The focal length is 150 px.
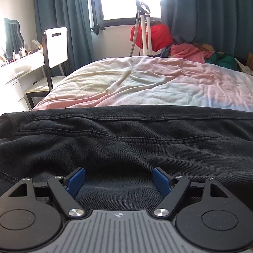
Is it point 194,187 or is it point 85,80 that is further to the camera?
point 85,80

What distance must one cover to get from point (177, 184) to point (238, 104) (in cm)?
38.1

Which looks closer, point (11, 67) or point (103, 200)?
point (103, 200)

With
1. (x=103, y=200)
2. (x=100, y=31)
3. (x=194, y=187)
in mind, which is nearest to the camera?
(x=194, y=187)

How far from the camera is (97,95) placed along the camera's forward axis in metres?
0.364

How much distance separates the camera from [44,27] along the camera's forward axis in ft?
4.292

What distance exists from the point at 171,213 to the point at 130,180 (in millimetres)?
106

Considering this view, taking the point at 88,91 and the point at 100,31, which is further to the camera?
the point at 100,31

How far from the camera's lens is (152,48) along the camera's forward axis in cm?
121.4

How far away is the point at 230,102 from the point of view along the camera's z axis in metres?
0.335

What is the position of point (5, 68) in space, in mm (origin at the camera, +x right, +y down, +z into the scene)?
(-914, -466, 769)

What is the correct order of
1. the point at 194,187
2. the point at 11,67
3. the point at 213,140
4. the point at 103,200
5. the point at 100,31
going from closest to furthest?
the point at 194,187, the point at 103,200, the point at 213,140, the point at 11,67, the point at 100,31

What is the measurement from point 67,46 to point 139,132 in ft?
4.614

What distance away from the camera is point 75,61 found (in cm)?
156.2

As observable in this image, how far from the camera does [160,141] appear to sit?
0.204 metres

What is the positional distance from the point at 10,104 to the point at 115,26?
136.9cm

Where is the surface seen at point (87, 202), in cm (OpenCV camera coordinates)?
(-3.7, 7.3, 12.4)

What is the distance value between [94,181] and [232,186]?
0.164 metres

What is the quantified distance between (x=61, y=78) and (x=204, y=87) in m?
1.362

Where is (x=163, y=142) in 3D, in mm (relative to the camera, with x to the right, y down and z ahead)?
(53, 22, 203)

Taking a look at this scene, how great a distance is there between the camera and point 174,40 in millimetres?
1250

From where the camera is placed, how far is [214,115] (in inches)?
9.81

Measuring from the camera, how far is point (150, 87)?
40.5 centimetres
